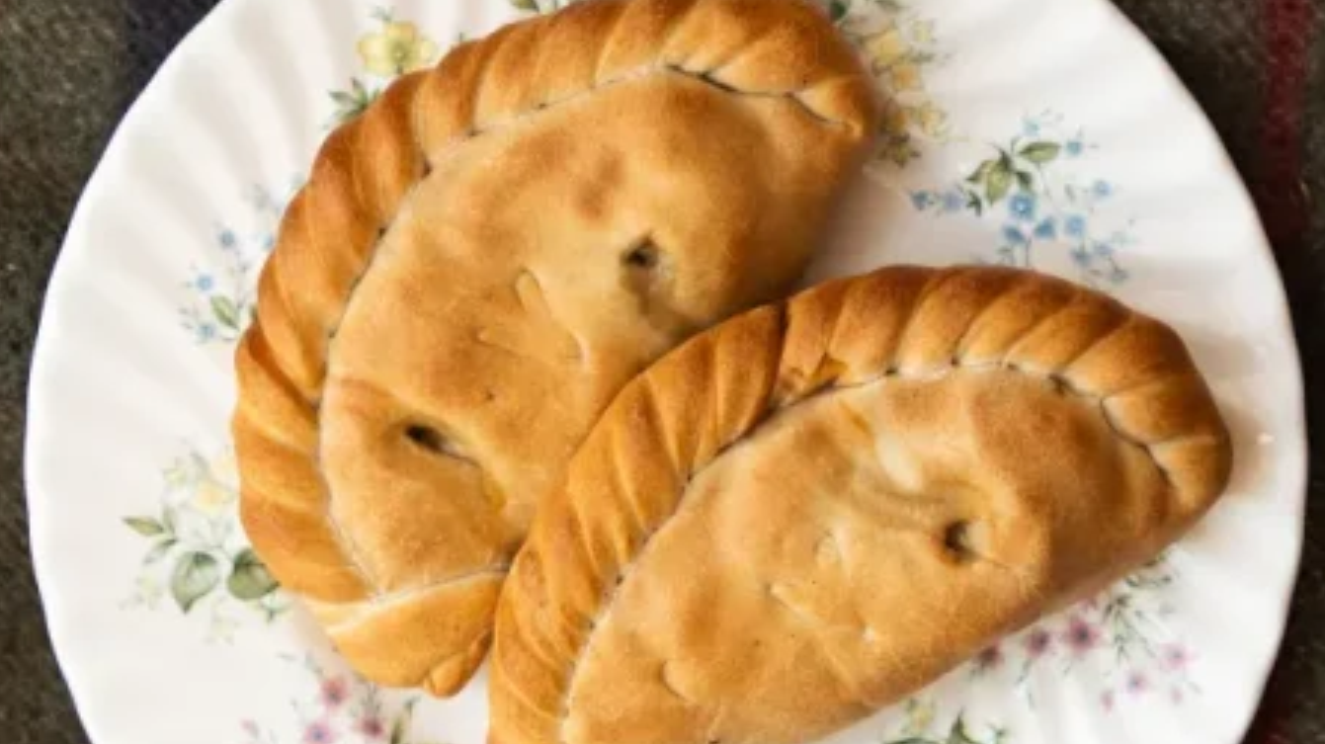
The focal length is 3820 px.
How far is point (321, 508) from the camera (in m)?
0.80
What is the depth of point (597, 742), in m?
0.79
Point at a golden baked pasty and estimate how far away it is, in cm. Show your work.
Position in the image: (828, 526)
Edge pixels: (490, 733), (1178, 336)
Size in pixels = sqrt((1178 - 490)^2 + (733 - 336)^2) = 794 px
True size: about 16.3 cm
Distance = focal length * true size / size in pixels = 3820 * 16.3 / 794 = 78.4 cm
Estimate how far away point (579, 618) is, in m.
0.78
